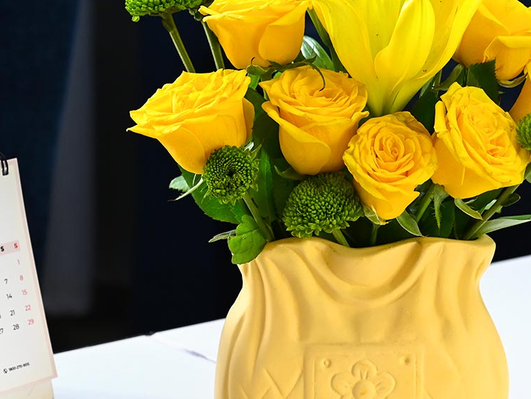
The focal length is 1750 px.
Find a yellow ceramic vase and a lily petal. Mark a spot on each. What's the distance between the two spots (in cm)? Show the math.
Yellow ceramic vase: at (362, 356), depth ≈ 90.1 cm
Lily petal: at (405, 55), depth ≈ 85.2 cm
Gap in the image plane ≈ 15.3 cm
Depth gap = 90.1 - 85.2 = 4.9 cm
Straight-line distance = sqrt(gap in the image plane^2 + depth gap^2) = sqrt(15.3^2 + 4.9^2) = 16.1 cm
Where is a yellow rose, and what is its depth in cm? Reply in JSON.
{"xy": [198, 116], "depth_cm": 83.4}
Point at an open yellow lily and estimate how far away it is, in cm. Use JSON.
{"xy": [392, 16], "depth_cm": 86.7}
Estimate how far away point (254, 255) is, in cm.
88.6
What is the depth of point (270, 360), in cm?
89.8
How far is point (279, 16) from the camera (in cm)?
85.6
